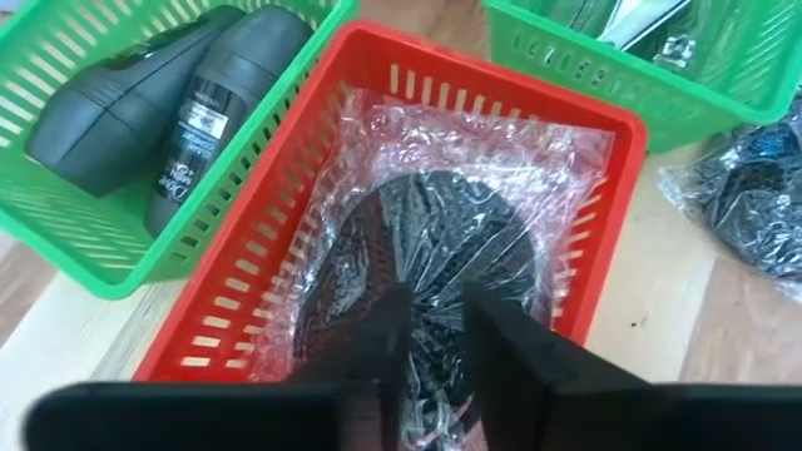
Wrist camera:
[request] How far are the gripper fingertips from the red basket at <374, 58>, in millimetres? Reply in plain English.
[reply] Measured at the fingertips, my distance to the red basket at <374, 58> is 97 millimetres.
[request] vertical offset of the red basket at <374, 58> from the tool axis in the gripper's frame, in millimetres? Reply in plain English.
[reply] The up/down offset of the red basket at <374, 58> from the tool axis, in the gripper's frame, is 64 millimetres up.
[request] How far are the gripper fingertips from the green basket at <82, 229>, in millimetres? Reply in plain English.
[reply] Measured at the fingertips, my distance to the green basket at <82, 229> is 139 millimetres.
